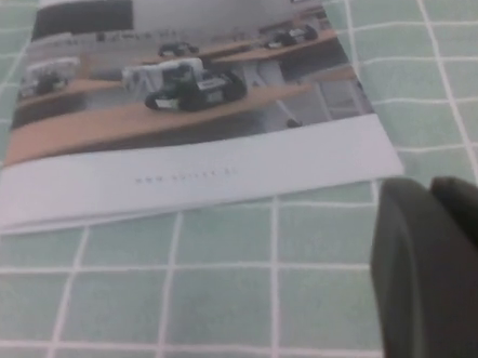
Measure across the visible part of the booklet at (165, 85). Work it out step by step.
True span ≈ 20.7 cm
Opposite edges: (17, 108), (347, 58)
Span in pixels = √((347 - 17)² + (108 - 58)²) = 334 px
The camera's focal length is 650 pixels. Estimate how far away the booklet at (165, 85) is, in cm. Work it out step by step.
Distance from the camera = focal length × true span / span in pixels = 650 × 20.7 / 334 = 40.3 cm
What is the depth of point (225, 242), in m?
0.31
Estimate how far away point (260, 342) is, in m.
0.27
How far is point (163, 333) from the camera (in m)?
0.28
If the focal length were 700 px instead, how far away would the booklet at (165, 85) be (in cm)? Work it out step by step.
Distance from the camera = focal length × true span / span in pixels = 700 × 20.7 / 334 = 43.4 cm
